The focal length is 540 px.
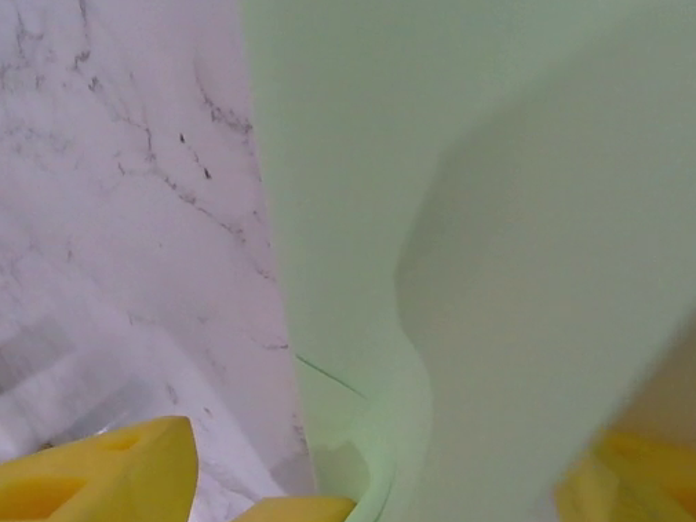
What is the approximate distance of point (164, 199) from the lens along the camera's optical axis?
5.91 inches

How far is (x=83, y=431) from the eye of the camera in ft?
1.33

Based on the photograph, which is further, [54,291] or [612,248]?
[54,291]

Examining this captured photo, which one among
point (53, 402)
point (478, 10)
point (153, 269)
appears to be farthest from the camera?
point (53, 402)

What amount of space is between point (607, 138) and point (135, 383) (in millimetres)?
242

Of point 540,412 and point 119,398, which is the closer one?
point 540,412

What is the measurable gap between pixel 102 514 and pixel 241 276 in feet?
0.27

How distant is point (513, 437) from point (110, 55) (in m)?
0.13

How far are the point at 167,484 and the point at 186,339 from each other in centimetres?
10.8

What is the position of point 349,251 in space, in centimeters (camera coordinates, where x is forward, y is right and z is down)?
(11.0, 0.0, -0.2)

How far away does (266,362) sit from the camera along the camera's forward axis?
0.525 feet

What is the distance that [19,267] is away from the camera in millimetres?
290

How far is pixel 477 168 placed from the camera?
0.266 feet

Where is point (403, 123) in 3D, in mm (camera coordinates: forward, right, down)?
(86, 9, -22)

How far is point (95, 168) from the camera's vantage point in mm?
169

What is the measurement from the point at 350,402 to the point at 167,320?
3.32 inches

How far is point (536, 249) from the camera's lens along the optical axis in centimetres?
8.2

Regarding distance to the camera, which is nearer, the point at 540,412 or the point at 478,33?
the point at 478,33

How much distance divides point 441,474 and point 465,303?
0.05m

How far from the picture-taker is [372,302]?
0.11 m

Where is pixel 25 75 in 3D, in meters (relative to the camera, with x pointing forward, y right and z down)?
(0.168, -0.100, -0.058)

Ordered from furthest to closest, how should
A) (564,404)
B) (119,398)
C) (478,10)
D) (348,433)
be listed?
1. (119,398)
2. (348,433)
3. (564,404)
4. (478,10)

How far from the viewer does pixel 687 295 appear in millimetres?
70
